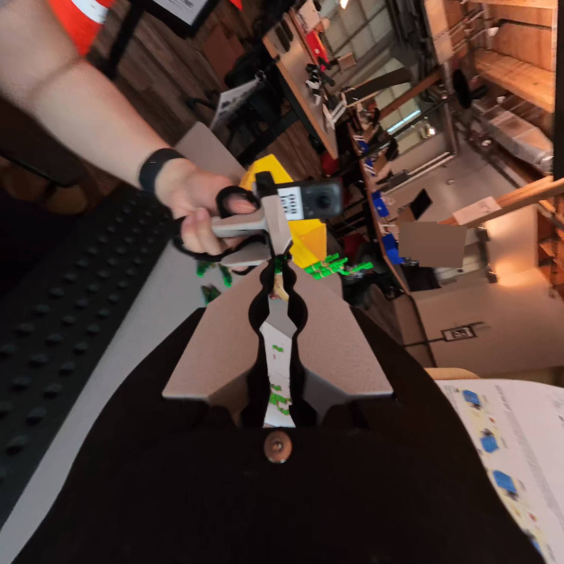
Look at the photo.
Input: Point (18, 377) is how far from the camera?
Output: 212mm
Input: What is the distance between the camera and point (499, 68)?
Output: 4361mm
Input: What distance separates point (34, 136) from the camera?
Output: 383mm
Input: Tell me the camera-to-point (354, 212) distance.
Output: 4808mm
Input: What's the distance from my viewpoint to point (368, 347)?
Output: 78mm
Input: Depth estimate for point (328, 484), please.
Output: 45mm
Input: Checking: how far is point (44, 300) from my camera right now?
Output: 244mm
